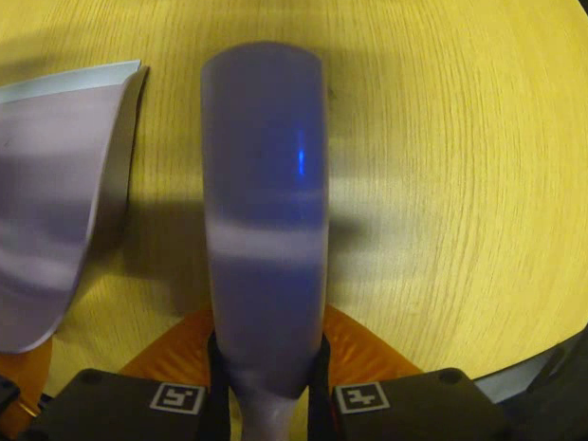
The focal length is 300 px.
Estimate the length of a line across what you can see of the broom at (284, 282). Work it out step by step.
Actual size ≈ 3.5 cm
Endpoints: (211, 284), (326, 281)
Apparent size = √((326 − 211)² + (284 − 281)²) = 115 px
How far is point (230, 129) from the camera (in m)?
0.08
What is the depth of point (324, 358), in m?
0.09
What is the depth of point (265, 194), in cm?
8.0
